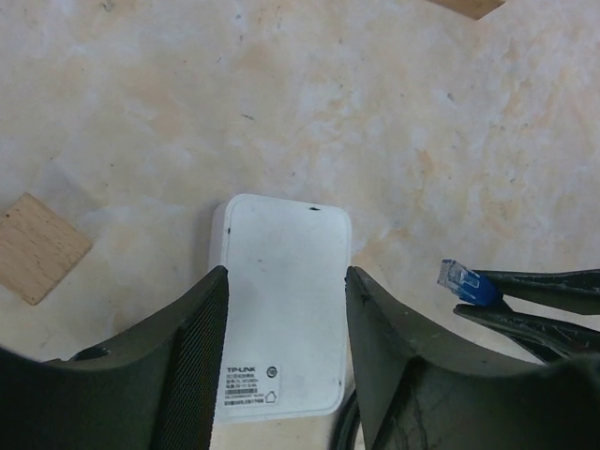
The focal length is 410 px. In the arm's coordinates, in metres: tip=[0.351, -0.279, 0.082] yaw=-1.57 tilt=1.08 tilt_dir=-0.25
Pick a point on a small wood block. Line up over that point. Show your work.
Small wood block: at (31, 247)
Going straight down, the gripper lands at: (249, 280)
Gap right in the picture ≈ -0.087 m
Gap up in the picture ≈ 0.010 m
Picture right, in the arm's axes = (cos(yaw), sin(yaw)) = (cos(-1.57), sin(-1.57)) = (0.001, -1.000)
Picture up, in the arm's axes = (-sin(yaw), cos(yaw)) = (1.000, 0.001)
Move = gap right * picture right + gap up * picture up = -0.087 * (0.001, -1.000) + 0.010 * (1.000, 0.001) = (0.010, 0.087) m
Target = tip + move = (0.351, -0.279) + (0.010, 0.087) = (0.361, -0.192) m
Length of the move = sqrt(0.010^2 + 0.087^2) = 0.088 m
Lined up before the move (within 0.02 m)? 0.088 >= 0.02, so no
